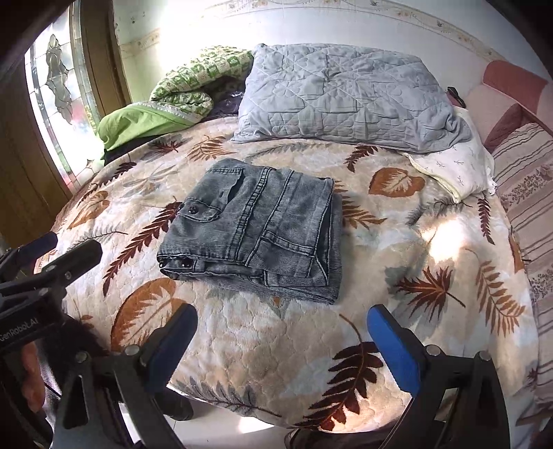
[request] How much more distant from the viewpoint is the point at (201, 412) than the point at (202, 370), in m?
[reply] It's 0.241 m farther away.
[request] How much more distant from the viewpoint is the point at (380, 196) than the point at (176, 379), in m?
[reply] It's 0.165 m farther away.
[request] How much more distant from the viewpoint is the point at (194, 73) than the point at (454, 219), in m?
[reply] It's 0.166 m farther away.
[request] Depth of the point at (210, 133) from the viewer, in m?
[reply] Roughly 0.568 m from the viewpoint.
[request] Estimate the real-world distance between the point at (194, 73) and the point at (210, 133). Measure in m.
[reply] Around 0.237 m.
